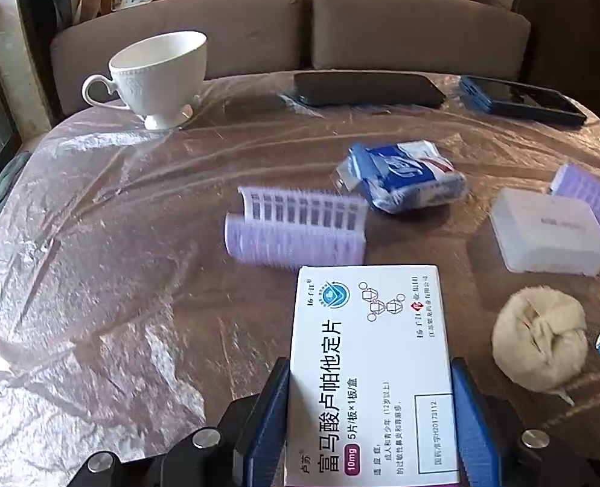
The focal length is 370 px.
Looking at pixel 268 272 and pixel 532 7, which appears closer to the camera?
pixel 268 272

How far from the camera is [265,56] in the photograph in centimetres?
119.6

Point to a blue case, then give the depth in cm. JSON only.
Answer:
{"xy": [523, 102], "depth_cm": 32.8}

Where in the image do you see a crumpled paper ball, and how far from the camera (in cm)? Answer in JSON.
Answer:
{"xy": [538, 340], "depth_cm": 14.5}

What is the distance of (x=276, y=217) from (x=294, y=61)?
4.050 feet

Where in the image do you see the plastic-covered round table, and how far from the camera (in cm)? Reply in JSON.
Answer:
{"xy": [101, 280], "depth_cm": 20.0}

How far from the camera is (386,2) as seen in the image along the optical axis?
109.7 centimetres

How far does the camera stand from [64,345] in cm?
17.2

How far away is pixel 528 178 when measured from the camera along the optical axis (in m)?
0.260

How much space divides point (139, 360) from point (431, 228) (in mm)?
185

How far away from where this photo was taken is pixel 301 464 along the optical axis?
0.320 feet

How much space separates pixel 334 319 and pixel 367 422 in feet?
0.125

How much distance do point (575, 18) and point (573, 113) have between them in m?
1.283

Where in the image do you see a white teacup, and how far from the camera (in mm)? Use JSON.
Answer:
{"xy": [161, 75], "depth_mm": 247}

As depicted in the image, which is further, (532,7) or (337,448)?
(532,7)

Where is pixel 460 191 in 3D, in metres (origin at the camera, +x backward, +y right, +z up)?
(-0.221, 0.101, 0.035)

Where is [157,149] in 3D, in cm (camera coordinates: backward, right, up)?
(-28.2, -11.8, 7.7)

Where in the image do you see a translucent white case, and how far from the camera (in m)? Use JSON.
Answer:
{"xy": [550, 241], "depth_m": 0.185}

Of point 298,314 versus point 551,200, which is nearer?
point 298,314

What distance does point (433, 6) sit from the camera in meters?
1.107

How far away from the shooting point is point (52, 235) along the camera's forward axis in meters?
0.227

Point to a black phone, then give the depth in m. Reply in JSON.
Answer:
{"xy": [366, 90], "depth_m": 0.331}

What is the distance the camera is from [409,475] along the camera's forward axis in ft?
0.293
